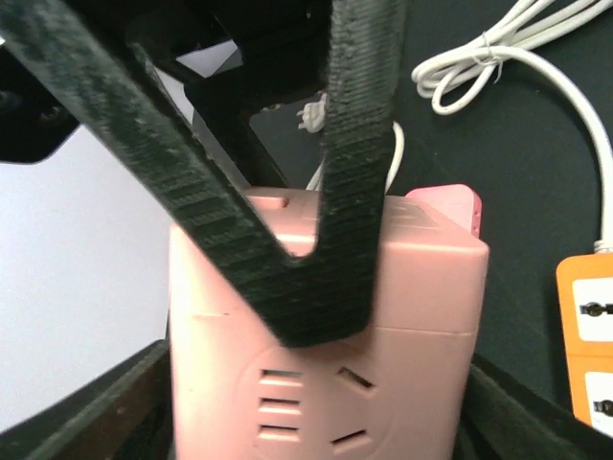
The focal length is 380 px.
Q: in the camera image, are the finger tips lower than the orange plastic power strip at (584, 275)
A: Yes.
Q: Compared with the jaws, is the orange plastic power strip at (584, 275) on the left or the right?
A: Easy: right.
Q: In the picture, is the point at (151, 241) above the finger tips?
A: Yes.
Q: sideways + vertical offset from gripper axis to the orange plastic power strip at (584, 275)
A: Move 154 mm to the right and 41 mm down.
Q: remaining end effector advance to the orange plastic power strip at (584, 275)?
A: That'd be 109 mm.
